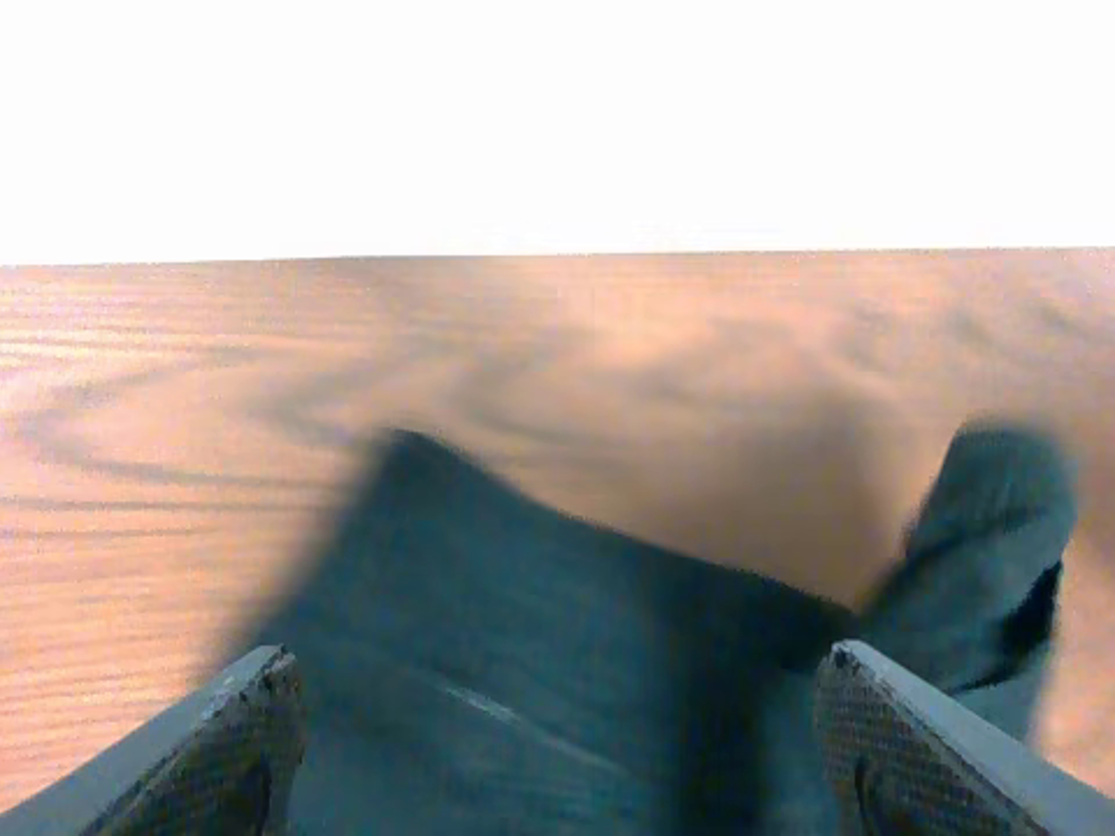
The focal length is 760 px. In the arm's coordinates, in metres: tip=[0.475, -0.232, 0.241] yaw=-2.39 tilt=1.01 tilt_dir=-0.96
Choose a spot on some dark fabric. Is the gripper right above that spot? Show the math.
Dark fabric: pixel (560, 672)
Where the gripper would land: (423, 809)
Offset right in the picture ≈ 0.056 m
Offset up in the picture ≈ 0.056 m
Picture right, in the arm's axes = (cos(yaw), sin(yaw)) = (cos(-2.39), sin(-2.39)) = (-0.731, -0.683)
Picture up, in the arm's axes = (-sin(yaw), cos(yaw)) = (0.683, -0.731)
Move = offset right · picture right + offset up · picture up = 0.056 · (-0.731, -0.683) + 0.056 · (0.683, -0.731) = (-0.003, -0.079) m
New position = tip + move = (0.475, -0.232) + (-0.003, -0.079) = (0.472, -0.311) m
Length of the move = √((-0.003)² + (-0.079)²) = 0.079 m
Lined up (within 0.02 m)? 0.079 ≥ 0.02, so no
